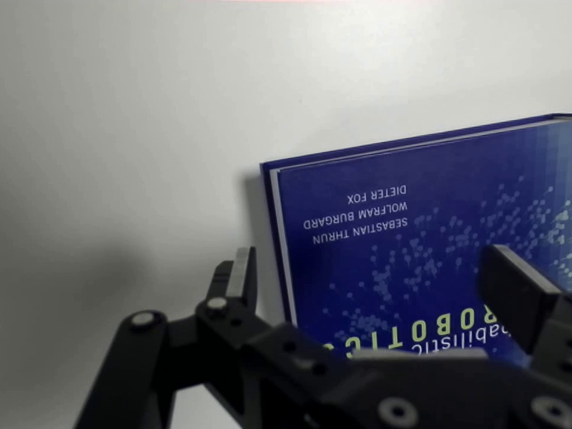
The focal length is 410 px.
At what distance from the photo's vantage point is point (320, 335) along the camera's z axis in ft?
0.82

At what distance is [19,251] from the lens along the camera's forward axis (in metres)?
0.23

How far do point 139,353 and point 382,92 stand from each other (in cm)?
21.5

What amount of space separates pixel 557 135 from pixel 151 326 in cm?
25.6

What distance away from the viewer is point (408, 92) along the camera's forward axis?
0.26 metres

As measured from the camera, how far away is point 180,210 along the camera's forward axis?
0.806 feet

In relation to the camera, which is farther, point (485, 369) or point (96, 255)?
point (96, 255)

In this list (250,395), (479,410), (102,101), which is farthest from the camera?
(102,101)

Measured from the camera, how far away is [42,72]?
213 mm

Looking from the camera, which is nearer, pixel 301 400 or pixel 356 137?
pixel 301 400

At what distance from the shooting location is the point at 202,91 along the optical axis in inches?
9.12

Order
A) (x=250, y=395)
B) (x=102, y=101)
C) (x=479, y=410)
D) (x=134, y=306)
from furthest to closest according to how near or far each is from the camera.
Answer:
(x=134, y=306) > (x=102, y=101) > (x=250, y=395) > (x=479, y=410)

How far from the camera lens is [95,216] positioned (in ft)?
0.78

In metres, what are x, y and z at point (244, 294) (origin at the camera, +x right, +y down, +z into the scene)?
(-0.013, 0.024, 0.124)

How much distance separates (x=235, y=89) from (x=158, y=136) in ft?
0.17

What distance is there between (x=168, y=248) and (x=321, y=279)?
95 millimetres

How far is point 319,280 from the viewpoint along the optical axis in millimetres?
238

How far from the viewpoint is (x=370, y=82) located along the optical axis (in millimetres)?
250

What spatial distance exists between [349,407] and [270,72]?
0.20m

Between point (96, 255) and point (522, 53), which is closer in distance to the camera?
point (96, 255)

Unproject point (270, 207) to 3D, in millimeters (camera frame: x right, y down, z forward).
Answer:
(-10, -4, 255)

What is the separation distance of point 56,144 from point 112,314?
0.348 ft

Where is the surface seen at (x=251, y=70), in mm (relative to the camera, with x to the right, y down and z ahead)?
(-20, -83, 234)
